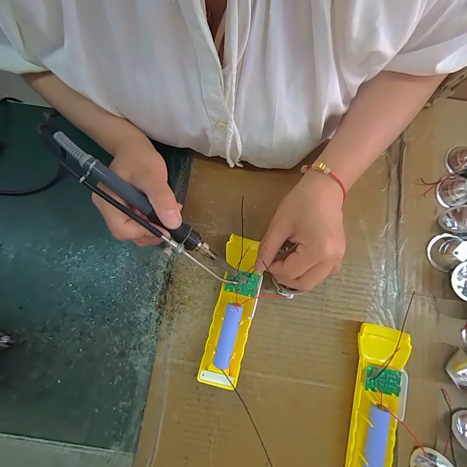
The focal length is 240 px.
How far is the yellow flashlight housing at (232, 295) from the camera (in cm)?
25.9
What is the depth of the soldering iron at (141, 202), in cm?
21.9
